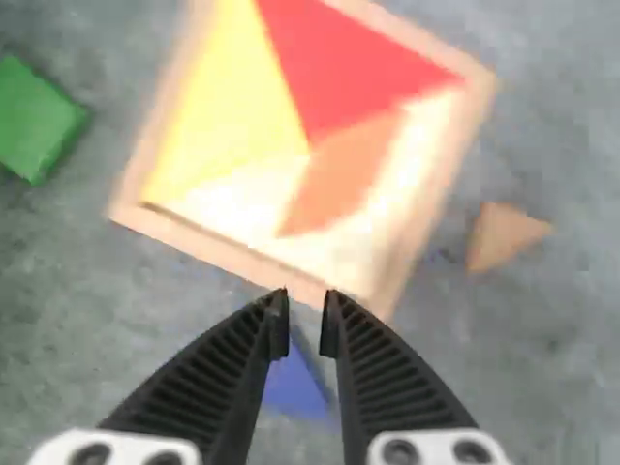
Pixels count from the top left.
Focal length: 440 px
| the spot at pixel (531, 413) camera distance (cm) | 21.8 |
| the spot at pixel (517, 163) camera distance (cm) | 19.6 |
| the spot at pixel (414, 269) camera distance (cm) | 20.6 |
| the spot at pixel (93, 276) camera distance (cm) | 19.4 |
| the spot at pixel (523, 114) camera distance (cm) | 19.3 |
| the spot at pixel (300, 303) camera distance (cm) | 20.2 |
